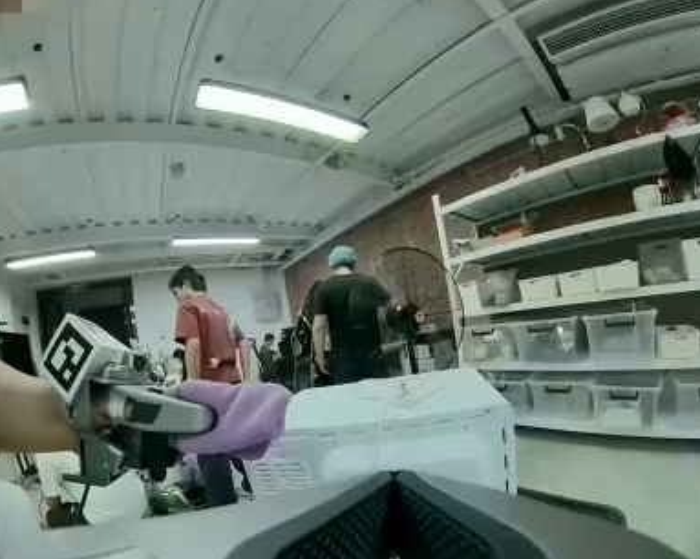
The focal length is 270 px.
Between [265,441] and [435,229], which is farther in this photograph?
[435,229]

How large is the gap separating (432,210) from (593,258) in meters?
1.72

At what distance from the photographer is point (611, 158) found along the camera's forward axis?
1162 mm

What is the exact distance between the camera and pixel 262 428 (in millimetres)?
210

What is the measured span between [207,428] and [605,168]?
7.362 feet

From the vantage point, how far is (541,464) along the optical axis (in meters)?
1.18

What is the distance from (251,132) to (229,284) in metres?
3.27

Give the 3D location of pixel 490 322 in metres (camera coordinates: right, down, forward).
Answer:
(1.146, 0.324, 2.043)

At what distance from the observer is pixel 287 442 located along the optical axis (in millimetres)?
388

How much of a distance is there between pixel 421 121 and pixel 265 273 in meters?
3.98

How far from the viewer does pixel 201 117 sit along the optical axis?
2073mm

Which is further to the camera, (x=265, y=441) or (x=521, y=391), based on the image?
(x=521, y=391)

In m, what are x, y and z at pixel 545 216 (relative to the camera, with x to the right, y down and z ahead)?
(1.594, -0.599, 1.975)

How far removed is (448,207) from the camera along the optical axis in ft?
6.96

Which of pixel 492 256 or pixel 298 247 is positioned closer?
pixel 492 256

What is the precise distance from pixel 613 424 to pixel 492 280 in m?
1.25

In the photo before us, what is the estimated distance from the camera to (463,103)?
221.0 cm

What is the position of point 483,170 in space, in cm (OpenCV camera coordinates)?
(125.2, -111.2, 248.3)

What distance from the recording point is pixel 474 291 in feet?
6.21

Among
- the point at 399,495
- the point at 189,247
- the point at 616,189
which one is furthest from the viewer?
the point at 189,247

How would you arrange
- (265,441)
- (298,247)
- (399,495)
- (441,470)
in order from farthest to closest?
(298,247), (441,470), (265,441), (399,495)

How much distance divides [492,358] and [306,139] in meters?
2.64

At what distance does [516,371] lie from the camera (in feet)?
5.35
